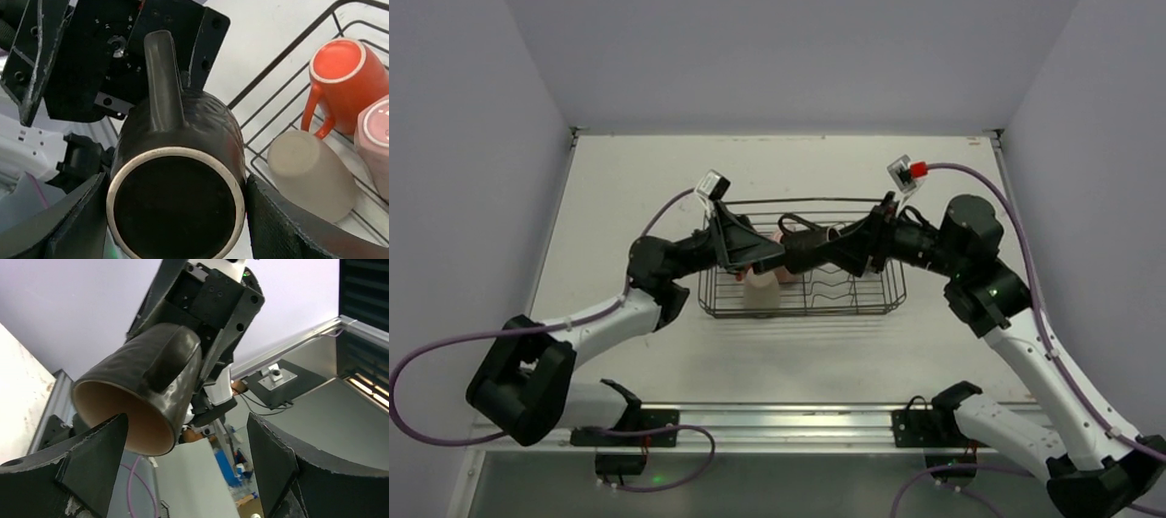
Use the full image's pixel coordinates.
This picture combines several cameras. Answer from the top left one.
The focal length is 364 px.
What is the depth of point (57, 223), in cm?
8.8
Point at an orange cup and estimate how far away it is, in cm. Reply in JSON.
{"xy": [348, 79], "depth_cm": 35.9}
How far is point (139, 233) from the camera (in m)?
0.133
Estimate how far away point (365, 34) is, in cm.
51.8
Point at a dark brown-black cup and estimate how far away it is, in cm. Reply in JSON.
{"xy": [177, 208], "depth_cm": 13.0}
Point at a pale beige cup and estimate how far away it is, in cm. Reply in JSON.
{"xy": [310, 171], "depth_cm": 33.4}
